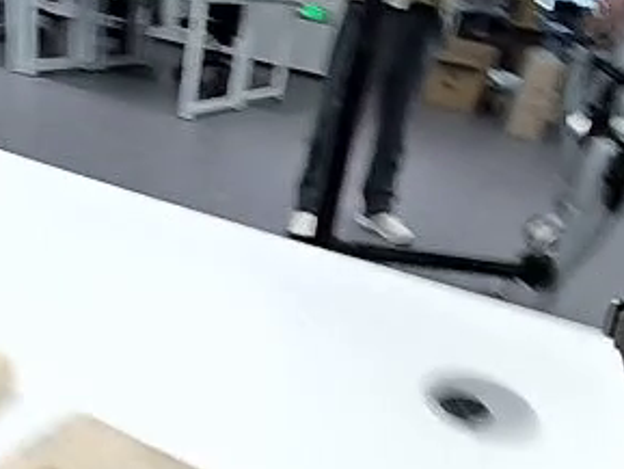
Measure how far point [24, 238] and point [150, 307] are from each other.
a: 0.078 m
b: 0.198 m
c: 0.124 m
c: 0.124 m

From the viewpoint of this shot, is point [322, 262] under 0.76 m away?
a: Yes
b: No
a: Yes

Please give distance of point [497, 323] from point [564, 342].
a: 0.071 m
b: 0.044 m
b: 0.044 m

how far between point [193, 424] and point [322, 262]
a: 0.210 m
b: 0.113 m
a: 0.210 m

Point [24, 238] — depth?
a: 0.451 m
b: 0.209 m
a: 0.451 m

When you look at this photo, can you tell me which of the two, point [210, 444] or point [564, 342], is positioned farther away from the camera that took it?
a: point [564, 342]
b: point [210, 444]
a: point [564, 342]

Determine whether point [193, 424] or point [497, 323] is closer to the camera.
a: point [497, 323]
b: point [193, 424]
b: point [193, 424]

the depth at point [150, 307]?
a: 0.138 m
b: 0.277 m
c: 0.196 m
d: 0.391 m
d: 0.391 m

